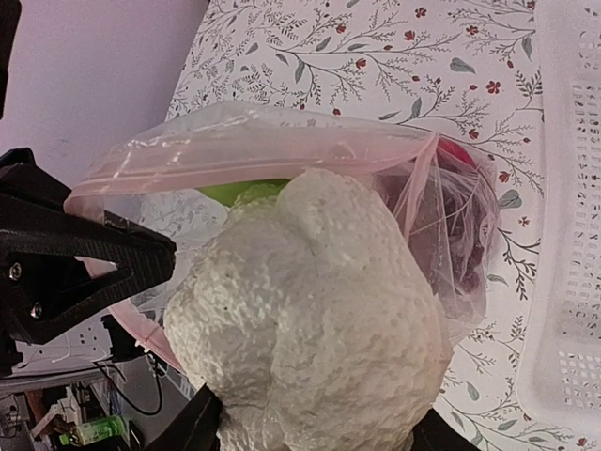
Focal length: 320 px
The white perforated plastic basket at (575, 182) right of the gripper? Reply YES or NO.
YES

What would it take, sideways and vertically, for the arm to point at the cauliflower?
0.0 inches left / 1.6 inches up

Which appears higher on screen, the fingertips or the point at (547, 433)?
the fingertips

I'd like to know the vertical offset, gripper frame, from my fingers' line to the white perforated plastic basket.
1.0 inches up

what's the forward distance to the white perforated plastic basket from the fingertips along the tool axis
~6.5 inches

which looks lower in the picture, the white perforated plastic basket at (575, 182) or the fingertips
the fingertips

